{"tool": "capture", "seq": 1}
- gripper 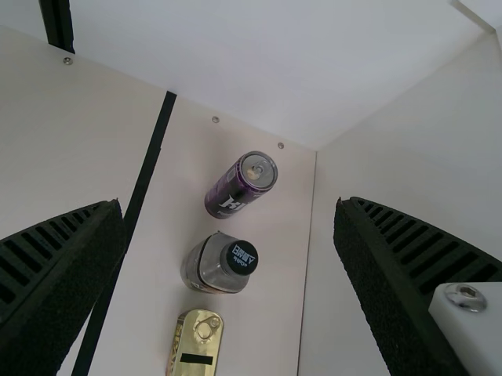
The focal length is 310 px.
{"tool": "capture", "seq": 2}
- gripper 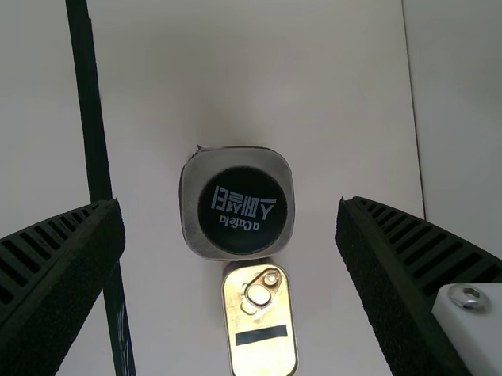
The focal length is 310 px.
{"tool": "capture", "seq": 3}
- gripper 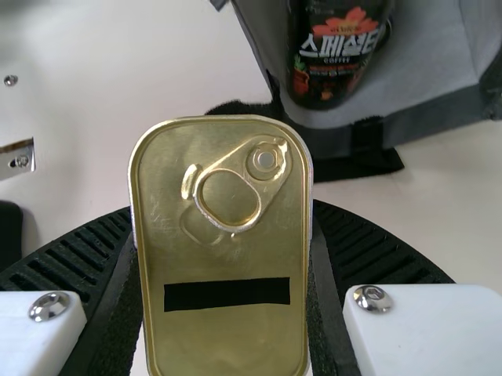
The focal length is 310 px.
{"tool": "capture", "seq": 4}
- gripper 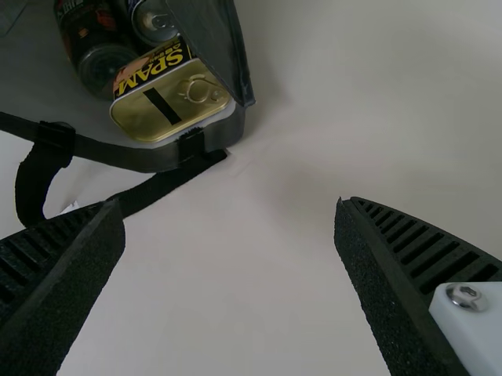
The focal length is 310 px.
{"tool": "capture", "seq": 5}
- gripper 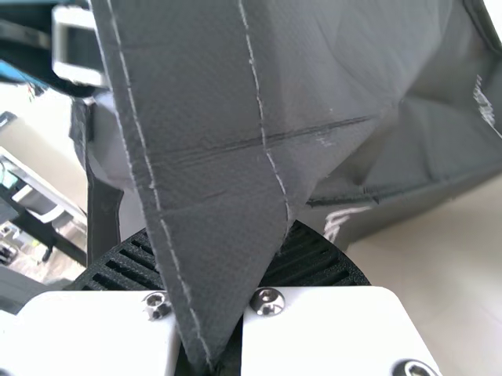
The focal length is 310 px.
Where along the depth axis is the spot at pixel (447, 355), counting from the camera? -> around 27.1cm
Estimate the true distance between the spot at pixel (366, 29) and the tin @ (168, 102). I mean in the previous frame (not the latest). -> around 17.9cm
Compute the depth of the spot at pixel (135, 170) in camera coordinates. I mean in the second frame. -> around 28.9cm
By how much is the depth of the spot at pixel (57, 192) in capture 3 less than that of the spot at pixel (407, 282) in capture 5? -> 5.1cm
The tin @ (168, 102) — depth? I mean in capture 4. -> around 26.1cm
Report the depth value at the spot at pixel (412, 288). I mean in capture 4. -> around 6.9cm
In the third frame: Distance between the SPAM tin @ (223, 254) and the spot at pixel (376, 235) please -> around 4.5cm
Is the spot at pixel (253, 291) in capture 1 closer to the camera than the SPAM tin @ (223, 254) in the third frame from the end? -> nope
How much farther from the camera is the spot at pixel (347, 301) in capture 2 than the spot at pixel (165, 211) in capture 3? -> 21.7cm
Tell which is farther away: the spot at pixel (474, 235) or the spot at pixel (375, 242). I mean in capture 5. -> the spot at pixel (375, 242)
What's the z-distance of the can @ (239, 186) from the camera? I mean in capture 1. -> around 39.5cm
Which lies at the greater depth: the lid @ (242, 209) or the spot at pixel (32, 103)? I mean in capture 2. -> the spot at pixel (32, 103)
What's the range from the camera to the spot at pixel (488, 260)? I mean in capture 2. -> around 7.3cm
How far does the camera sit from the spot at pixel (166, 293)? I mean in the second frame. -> around 29.2cm
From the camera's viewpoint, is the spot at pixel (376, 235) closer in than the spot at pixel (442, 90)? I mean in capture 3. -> yep
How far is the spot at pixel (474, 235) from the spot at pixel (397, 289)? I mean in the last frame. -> around 10.2cm
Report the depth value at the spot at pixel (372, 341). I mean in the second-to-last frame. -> around 17.7cm
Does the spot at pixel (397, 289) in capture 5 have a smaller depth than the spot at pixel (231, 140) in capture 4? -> nope
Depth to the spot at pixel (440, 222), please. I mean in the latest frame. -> around 36.2cm
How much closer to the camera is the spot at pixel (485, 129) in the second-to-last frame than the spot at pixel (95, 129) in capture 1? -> 27.6cm
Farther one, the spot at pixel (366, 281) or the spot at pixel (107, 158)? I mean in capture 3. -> the spot at pixel (107, 158)
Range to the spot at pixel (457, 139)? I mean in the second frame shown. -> around 25.8cm
